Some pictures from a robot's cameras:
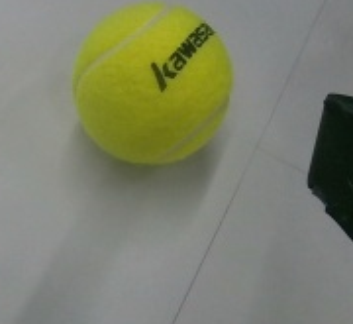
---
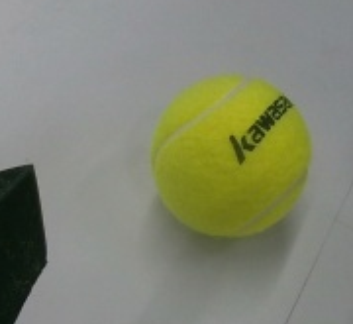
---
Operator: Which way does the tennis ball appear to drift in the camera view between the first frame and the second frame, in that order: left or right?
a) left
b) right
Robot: b
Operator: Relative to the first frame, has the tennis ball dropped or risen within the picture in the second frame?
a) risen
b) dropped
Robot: b
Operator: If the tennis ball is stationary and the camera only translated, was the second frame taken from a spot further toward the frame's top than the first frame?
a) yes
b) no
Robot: a
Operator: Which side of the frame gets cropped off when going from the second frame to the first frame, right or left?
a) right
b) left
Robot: b
